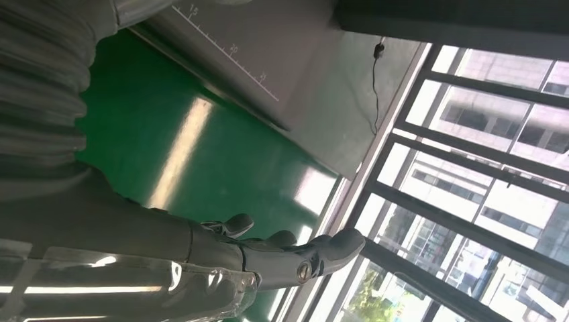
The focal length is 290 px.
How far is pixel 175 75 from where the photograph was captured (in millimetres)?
269

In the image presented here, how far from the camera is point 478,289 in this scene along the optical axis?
6.718 ft

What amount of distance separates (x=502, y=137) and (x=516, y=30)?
2.557m

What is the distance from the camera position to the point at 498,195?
7.135ft

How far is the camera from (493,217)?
2151 mm

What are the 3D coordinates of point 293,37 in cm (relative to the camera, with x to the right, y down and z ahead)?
(1.1, -13.4, 30.5)

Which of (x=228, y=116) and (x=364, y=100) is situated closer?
(x=228, y=116)

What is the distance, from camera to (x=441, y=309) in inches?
82.66

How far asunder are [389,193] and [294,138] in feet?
7.499

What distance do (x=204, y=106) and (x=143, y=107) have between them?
2.49 inches

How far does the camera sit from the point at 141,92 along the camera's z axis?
9.93 inches

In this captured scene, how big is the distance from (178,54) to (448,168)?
2585mm

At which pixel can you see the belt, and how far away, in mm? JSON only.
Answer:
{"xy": [182, 148], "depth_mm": 304}

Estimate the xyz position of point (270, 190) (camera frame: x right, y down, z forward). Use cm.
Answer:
(-2.0, 3.9, 44.5)

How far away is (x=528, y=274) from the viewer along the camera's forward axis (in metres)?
1.954

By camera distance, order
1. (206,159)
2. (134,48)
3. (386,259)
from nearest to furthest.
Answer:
(134,48) → (206,159) → (386,259)

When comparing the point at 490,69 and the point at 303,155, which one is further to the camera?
the point at 490,69

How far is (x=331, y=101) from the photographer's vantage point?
469 millimetres
